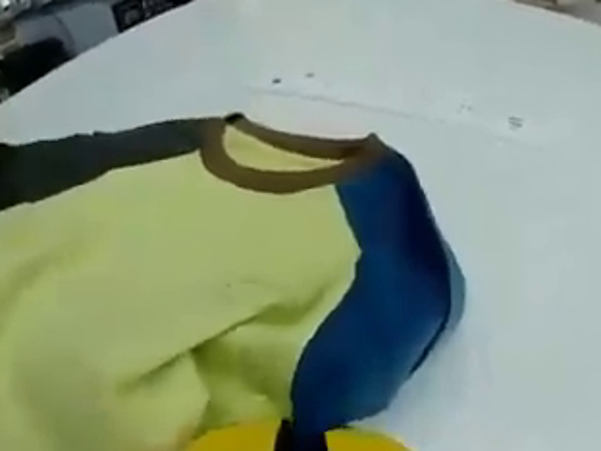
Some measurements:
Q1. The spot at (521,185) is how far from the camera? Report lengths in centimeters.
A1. 24.4 centimeters

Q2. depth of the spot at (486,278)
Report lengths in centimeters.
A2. 19.4 centimeters

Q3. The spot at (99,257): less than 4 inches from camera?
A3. no

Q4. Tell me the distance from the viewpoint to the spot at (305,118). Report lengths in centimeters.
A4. 32.8 centimeters

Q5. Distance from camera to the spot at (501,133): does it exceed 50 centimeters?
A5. no

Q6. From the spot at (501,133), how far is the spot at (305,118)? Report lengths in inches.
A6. 6.4 inches

